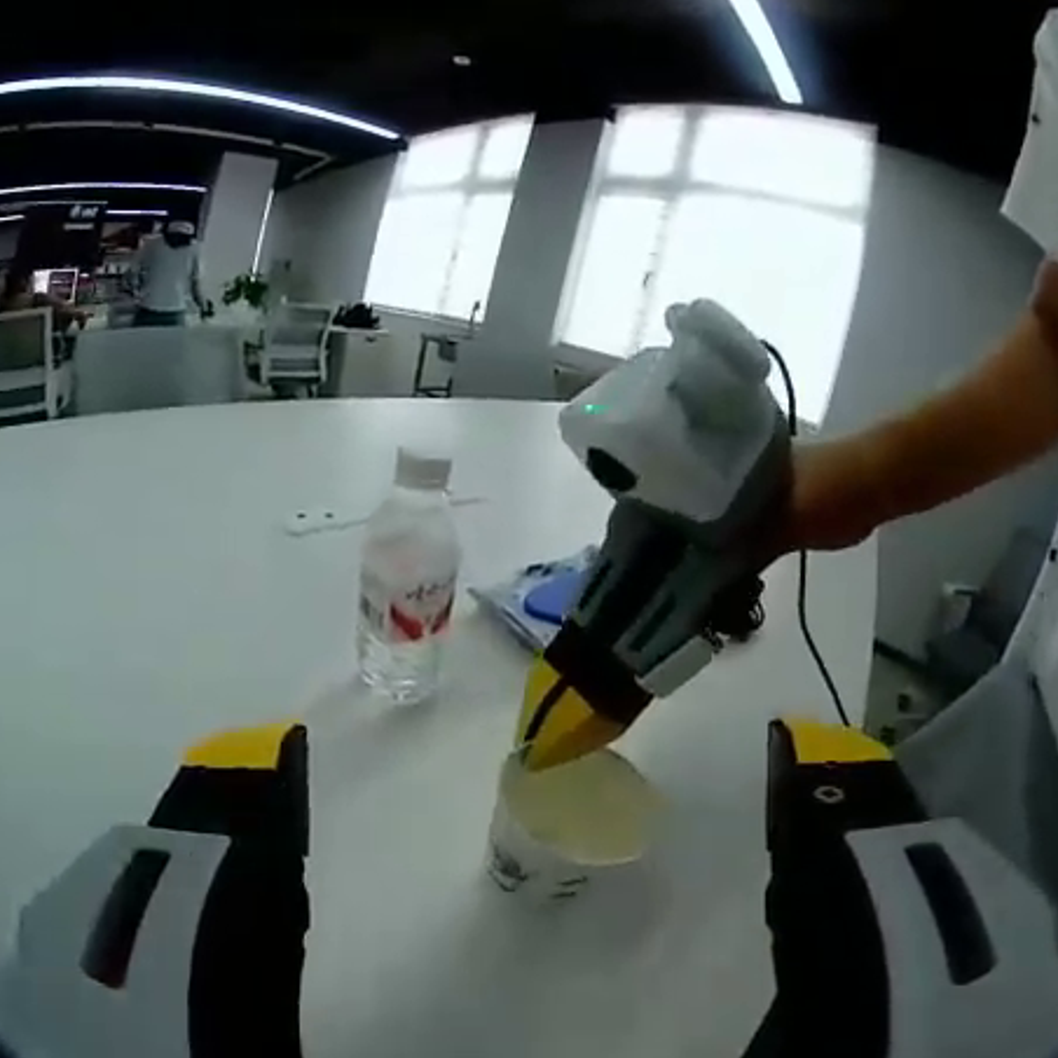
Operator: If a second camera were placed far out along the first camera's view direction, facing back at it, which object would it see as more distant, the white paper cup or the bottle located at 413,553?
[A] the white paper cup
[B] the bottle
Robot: [A]
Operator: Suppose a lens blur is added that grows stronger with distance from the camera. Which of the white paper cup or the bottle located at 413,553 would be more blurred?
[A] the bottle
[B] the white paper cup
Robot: [A]
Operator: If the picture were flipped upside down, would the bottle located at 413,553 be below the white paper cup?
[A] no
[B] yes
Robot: [B]
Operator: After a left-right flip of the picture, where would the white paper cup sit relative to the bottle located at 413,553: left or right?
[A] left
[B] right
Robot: [A]
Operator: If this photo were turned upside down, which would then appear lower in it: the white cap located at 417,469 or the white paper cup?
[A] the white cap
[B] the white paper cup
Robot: [A]
